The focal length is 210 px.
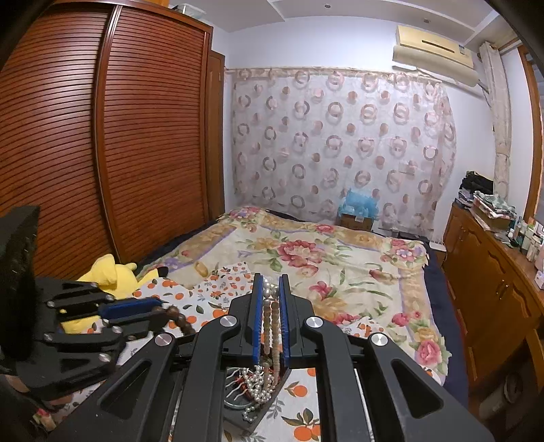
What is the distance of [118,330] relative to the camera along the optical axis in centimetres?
10.6

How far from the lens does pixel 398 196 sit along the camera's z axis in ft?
5.544

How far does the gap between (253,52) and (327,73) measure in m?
0.861

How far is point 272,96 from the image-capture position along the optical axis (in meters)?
1.800

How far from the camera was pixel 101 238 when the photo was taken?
29.14 inches

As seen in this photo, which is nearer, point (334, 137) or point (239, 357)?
point (239, 357)

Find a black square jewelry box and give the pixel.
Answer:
(252, 417)

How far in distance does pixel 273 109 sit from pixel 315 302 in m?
1.838

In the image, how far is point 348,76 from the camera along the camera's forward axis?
4.756 ft

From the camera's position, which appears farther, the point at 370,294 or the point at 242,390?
the point at 370,294

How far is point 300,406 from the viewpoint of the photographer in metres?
0.223

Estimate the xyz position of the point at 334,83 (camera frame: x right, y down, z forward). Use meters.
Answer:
(0.588, -1.354, 1.534)

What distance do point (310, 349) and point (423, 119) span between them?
6.891 feet

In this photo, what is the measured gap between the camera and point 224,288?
0.815m

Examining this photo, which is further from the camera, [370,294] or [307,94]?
[307,94]

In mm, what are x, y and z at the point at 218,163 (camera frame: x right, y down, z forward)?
(-562, -703, 2121)

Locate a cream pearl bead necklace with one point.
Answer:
(270,326)

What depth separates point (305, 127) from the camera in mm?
1823

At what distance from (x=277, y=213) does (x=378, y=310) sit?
3.407 ft
